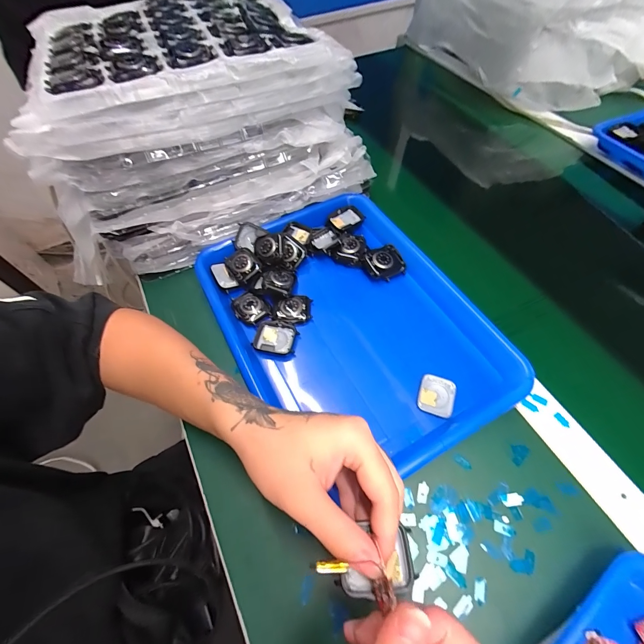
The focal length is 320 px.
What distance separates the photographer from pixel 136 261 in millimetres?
392

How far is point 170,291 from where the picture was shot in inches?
16.80

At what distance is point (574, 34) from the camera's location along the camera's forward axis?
20.80 inches

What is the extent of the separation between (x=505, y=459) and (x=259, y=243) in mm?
350

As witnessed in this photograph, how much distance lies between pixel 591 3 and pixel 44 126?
771 mm

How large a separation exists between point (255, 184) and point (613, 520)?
19.06 inches

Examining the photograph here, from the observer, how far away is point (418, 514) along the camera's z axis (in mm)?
279

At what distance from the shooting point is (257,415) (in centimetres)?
22.7

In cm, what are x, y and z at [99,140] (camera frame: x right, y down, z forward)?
(-21.5, -17.5, 31.1)

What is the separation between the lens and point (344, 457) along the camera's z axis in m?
0.20

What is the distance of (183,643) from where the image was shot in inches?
12.24

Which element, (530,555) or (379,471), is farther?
(530,555)

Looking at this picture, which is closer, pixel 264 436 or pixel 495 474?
pixel 264 436

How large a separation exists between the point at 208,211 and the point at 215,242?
3.9cm

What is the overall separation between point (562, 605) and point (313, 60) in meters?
0.53

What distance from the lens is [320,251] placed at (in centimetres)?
41.0

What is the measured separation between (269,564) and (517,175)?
0.90 metres

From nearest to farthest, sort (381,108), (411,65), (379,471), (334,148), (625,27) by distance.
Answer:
(379,471)
(334,148)
(625,27)
(411,65)
(381,108)

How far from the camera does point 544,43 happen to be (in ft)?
1.75

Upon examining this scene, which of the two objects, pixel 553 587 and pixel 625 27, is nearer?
pixel 553 587

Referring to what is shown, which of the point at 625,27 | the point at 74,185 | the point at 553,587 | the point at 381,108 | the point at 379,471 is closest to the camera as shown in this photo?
the point at 379,471

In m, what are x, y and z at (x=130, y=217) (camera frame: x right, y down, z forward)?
(-0.217, -0.118, 0.366)

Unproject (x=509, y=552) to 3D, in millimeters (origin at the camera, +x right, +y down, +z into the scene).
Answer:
(153, 188, 263)
